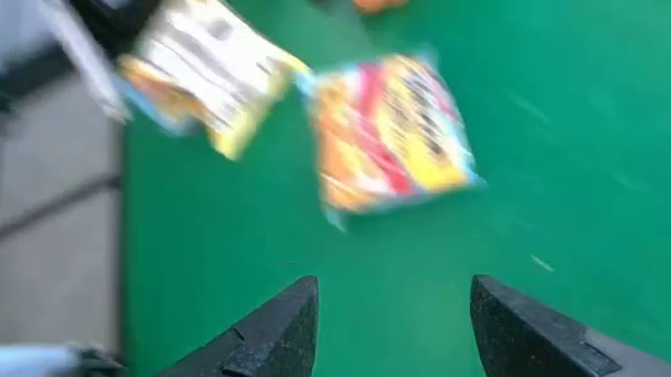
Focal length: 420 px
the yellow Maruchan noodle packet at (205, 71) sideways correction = 158 millimetres left
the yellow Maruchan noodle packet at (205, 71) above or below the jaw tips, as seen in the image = above
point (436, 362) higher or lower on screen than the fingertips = lower
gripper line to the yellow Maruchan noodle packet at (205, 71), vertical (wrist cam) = 58 millimetres up
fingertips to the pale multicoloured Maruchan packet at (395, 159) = 217 millimetres
